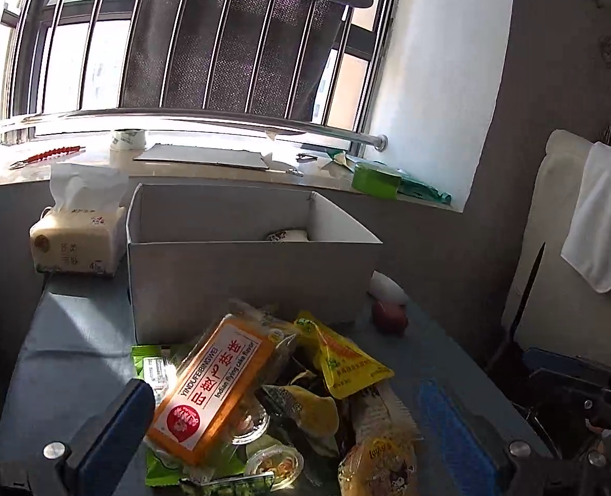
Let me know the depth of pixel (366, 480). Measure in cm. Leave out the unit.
17.9
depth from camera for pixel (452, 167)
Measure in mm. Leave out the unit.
809
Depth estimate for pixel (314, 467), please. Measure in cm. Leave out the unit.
21.7
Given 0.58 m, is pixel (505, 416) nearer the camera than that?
Yes
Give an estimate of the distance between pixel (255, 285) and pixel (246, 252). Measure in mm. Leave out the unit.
40
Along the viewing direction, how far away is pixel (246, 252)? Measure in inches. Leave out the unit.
12.0
